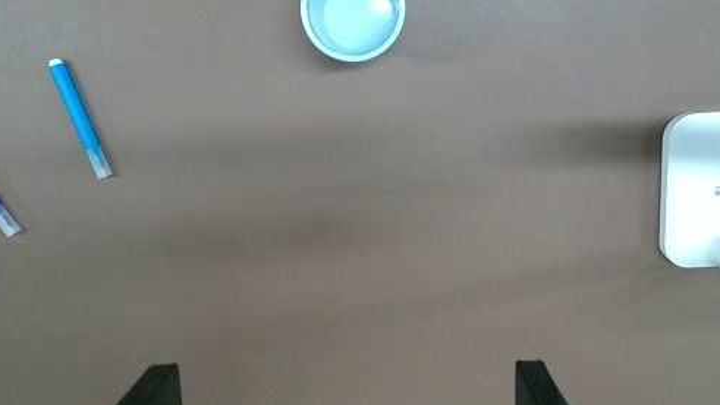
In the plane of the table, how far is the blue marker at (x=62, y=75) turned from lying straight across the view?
72 degrees.
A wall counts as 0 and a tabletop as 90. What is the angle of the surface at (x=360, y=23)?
89 degrees.
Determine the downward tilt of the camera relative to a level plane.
73 degrees.
